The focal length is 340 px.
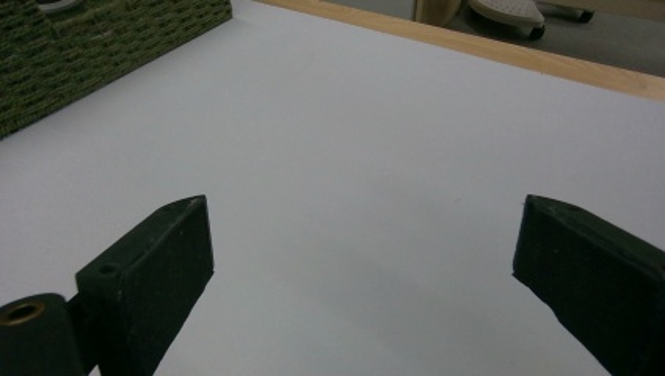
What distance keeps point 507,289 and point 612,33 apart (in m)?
1.94

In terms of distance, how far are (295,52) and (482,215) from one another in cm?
30.2

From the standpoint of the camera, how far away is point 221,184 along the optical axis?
0.29m

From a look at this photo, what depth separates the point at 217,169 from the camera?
0.30 meters

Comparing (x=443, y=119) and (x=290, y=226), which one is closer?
(x=290, y=226)

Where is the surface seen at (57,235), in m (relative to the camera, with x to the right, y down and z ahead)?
(-0.209, 0.036, 0.258)

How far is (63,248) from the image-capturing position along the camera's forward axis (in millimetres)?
250

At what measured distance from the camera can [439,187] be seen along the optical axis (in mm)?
273

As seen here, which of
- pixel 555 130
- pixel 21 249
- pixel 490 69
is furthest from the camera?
pixel 490 69

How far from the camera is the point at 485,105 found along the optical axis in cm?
33.8

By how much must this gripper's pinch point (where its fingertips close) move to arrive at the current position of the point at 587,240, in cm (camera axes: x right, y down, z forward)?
(4.5, 0.3, -4.1)

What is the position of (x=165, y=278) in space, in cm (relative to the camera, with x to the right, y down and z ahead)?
(-3.5, 1.9, 7.2)

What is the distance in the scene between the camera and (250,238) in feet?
0.82

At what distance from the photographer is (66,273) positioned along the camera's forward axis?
236 mm

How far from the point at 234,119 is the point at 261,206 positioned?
0.12 m

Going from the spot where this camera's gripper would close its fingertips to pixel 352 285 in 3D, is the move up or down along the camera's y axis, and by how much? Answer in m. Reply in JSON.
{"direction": "down", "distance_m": 0.055}

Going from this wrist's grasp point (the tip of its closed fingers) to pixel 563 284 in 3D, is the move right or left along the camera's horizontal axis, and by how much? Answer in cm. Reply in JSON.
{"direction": "right", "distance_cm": 4.5}

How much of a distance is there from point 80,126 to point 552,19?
6.703 feet

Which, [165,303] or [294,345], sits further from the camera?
[294,345]

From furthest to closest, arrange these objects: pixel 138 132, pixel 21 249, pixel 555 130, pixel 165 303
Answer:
pixel 138 132 > pixel 555 130 > pixel 21 249 > pixel 165 303

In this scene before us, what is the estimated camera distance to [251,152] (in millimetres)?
309

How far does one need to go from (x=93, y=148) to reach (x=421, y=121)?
0.32m

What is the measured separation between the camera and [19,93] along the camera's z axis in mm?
334

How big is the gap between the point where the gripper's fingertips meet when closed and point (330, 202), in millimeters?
156

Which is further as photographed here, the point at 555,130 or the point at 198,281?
the point at 555,130

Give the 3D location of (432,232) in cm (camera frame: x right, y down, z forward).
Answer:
(7.3, 3.2, 24.6)

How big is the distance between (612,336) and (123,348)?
3.72 inches
